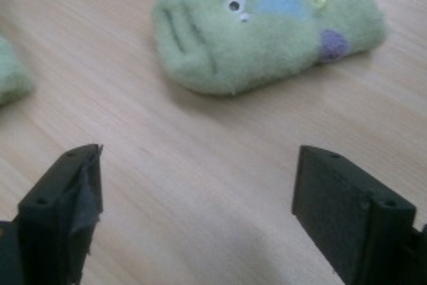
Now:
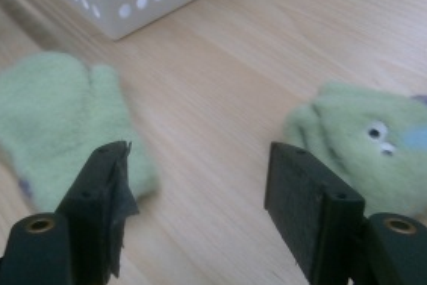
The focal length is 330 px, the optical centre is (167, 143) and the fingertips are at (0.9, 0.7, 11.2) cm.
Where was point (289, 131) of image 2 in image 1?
[156, 15]
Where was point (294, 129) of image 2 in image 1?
[159, 12]
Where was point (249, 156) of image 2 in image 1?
[125, 51]
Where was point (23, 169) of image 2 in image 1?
out of view
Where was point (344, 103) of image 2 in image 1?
out of view
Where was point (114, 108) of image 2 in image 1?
out of view
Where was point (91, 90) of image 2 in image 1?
out of view
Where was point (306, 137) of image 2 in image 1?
[171, 18]
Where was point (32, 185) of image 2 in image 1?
out of view
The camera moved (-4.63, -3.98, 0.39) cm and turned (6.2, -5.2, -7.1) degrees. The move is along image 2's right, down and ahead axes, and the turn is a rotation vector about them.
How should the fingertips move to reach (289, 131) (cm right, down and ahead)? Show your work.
Same point in image 1: (156, 15)
Lens distortion: small
Corrected for the turn = (156, 15) rotated by (-6.2, 5.2, 7.1) degrees = (199, 56)
Disparity in x = 199 − 289 = -90 px
Pixels from centre = 199 − 167 = 32 px
Depth = (focal length × move right − pixels from centre × move ahead) / disparity = (330 × (-4.63) − 32 × 0.39) / (-90) = (-1527.9 − 12.48) / (-90) = -1540.38 / (-90) = 17.1 cm
Right of the camera = (x − centre x) × depth / focal length = (289 − 167) × 17.1 / 330 = 6.3 cm
Down from the camera = (y − centre y) × depth / focal length = (131 − 143) × 17.1 / 330 = -0.6 cm
Offset = (right, down, depth) − fingertips = (6.3, -0.6, 17.1) − (0.9, 0.7, 11.2) = (5.4, -1.3, 5.9) cm
Is that point where the fingertips would close? no
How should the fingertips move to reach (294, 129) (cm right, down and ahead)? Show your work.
Same point in image 1: (159, 12)
Lens distortion: small
Corrected for the turn = (159, 12) rotated by (-6.2, 5.2, 7.1) degrees = (202, 53)
Disparity in x = 202 − 294 = -92 px
Pixels from centre = 202 − 167 = 35 px
Depth = (focal length × move right − pixels from centre × move ahead) / disparity = (330 × (-4.63) − 35 × 0.39) / (-92) = (-1527.9 − 13.65) / (-92) = -1541.55 / (-92) = 16.8 cm
Right of the camera = (x − centre x) × depth / focal length = (294 − 167) × 16.8 / 330 = 6.5 cm
Down from the camera = (y − centre y) × depth / focal length = (129 − 143) × 16.8 / 330 = -0.7 cm
Offset = (right, down, depth) − fingertips = (6.5, -0.7, 16.8) − (0.9, 0.7, 11.2) = (5.6, -1.4, 5.6) cm
Is that point where the fingertips would close? no
